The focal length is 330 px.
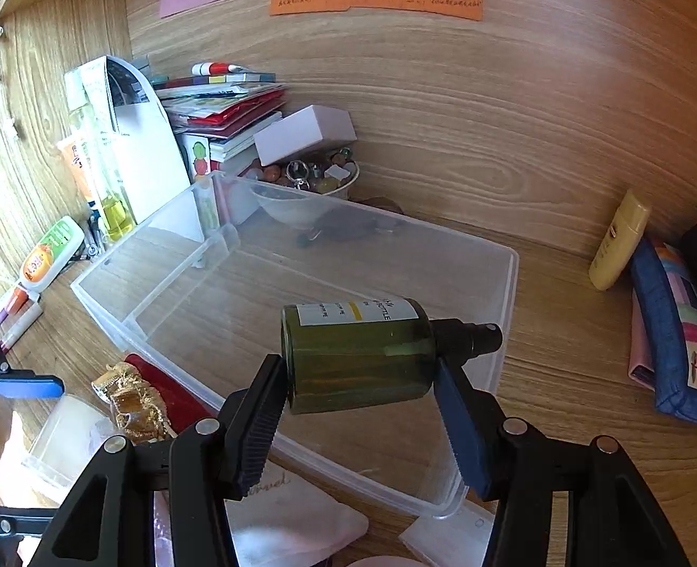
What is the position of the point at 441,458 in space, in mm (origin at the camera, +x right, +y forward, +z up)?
(54, 169, -104)

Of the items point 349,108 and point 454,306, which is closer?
point 454,306

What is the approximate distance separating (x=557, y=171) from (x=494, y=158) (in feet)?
0.212

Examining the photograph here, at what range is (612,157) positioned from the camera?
8.44 inches

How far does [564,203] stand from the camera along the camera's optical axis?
10.58 inches

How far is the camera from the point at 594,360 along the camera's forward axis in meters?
0.204

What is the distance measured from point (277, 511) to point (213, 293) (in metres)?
0.197

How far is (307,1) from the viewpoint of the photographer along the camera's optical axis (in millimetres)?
229

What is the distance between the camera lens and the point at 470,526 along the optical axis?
3.75 inches

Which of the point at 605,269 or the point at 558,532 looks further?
the point at 605,269

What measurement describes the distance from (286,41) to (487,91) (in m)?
0.204

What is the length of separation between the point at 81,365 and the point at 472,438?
298 mm

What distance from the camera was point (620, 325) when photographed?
0.224m

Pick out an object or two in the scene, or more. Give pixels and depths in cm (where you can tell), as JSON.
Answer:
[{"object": "dark green spray bottle", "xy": [364, 354], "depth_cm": 10.4}, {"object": "cream tube", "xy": [619, 242], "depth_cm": 21.8}, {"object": "clear plastic bin", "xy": [502, 269]}]

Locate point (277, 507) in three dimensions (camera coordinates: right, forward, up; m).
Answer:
(-0.032, 0.116, -0.097)

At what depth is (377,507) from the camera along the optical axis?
0.150m

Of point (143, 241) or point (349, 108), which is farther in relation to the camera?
point (349, 108)

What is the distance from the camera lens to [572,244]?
0.954 feet
